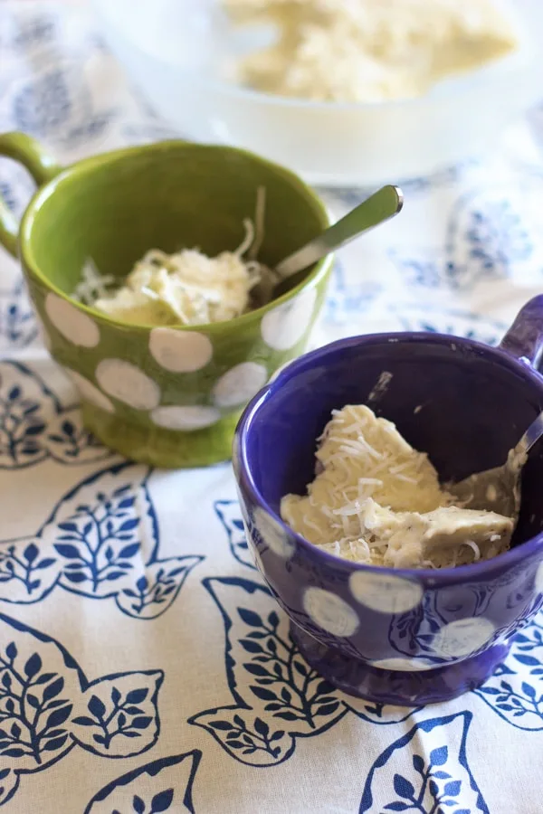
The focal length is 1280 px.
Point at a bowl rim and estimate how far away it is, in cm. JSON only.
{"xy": [167, 146], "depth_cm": 51.4}
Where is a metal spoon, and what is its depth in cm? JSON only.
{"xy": [331, 239], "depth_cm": 45.5}
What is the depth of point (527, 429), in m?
0.410
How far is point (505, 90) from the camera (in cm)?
54.8
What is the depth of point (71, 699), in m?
0.407
